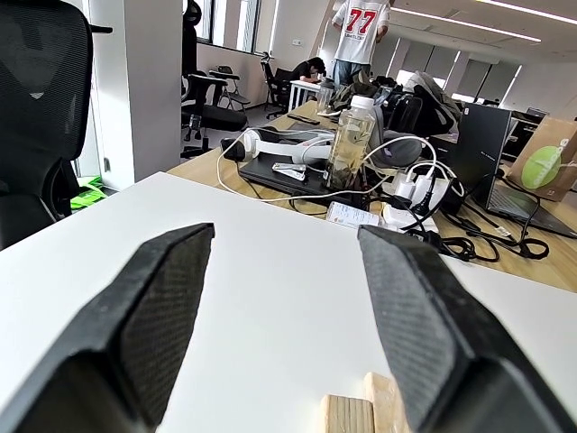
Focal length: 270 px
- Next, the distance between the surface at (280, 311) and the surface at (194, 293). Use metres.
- 0.238m
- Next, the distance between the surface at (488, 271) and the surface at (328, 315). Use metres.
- 0.338m
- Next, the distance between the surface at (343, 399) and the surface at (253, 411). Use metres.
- 0.071m
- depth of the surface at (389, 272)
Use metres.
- 0.072m
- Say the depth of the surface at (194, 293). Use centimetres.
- 8.3cm
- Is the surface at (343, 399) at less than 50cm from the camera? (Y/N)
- Y
